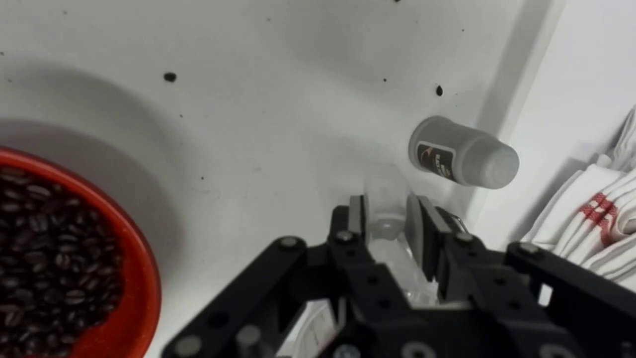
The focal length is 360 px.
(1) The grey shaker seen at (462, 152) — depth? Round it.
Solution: I'd say 23cm.
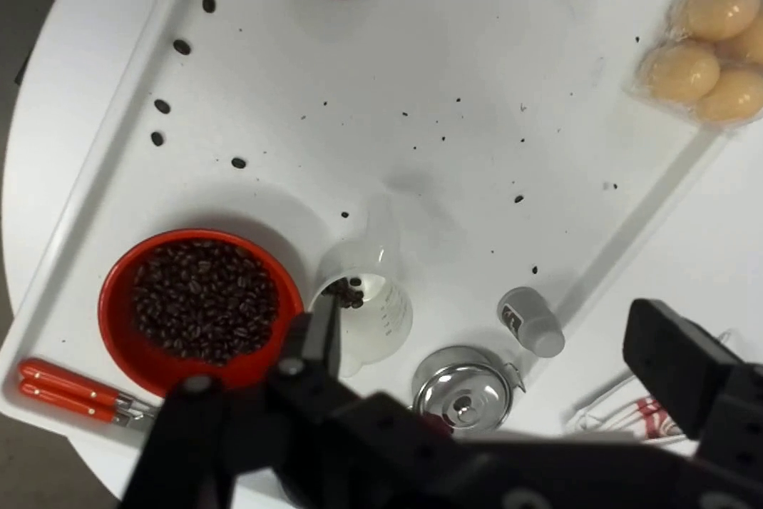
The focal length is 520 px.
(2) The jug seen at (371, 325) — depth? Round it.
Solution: I'd say 50cm.
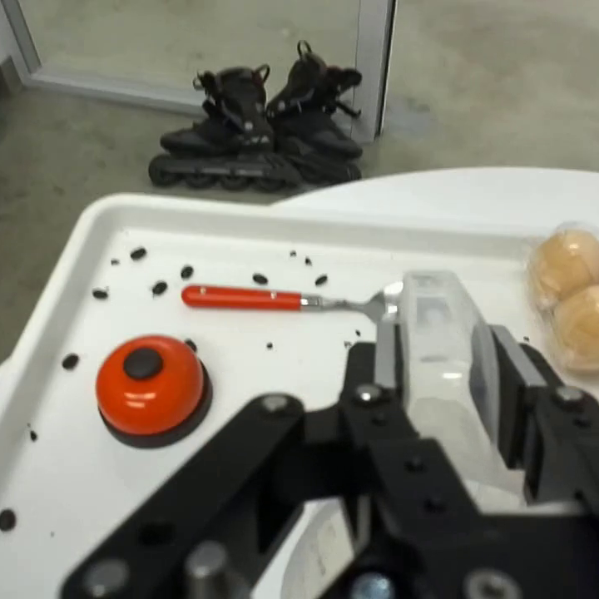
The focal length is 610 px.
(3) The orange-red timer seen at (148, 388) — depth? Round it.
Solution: I'd say 35cm.
